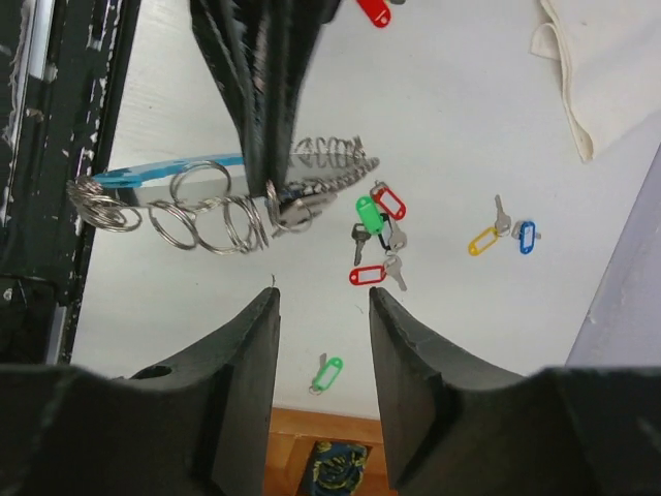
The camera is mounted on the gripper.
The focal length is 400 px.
the spot at pixel (x=230, y=401) depth from viewpoint = 7.4 centimetres.
the spot at pixel (x=388, y=309) depth from viewpoint = 11.8 centimetres.
the spot at pixel (x=409, y=26) depth from viewpoint = 43.6 centimetres.
the spot at pixel (x=586, y=268) depth from viewpoint = 61.5 centimetres.
the spot at pixel (x=263, y=89) depth from viewpoint = 12.9 centimetres.
